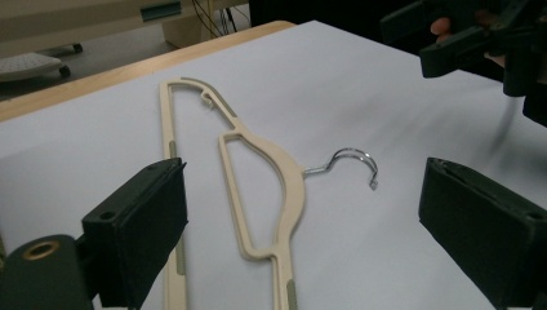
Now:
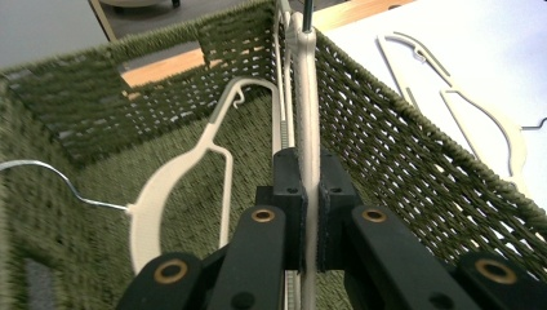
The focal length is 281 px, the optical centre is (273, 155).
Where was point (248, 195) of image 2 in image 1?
out of view
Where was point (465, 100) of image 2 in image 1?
[247, 146]
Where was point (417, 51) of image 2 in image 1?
[204, 95]
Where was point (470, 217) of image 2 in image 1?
out of view
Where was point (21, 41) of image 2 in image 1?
out of view
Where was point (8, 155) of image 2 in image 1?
out of view
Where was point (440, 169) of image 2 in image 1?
out of view
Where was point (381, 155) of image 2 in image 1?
out of view
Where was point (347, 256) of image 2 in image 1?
on the gripper
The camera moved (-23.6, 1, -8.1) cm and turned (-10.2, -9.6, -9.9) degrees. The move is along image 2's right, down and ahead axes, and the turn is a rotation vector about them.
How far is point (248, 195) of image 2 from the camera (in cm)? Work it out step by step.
Match in image 1: out of view, so can't triangulate
Depth ~ 28.4 cm
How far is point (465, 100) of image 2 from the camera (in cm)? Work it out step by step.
Match in image 1: (247, 146)
Lens distortion: small
Corrected for the turn = (247, 146) rotated by (10.2, 9.6, 9.9) degrees = (300, 95)
Parallax in x = 300 - 465 = -165 px
Pixels from centre = 300 - 273 = 27 px
Depth = (focal length * move right - pixels from centre * move ahead) / parallax = (281 * (-23.6) - 27 * (-8.1)) / (-165) = (-6631.6 - (-218.7)) / (-165) = -6412.9 / (-165) = 38.9 cm
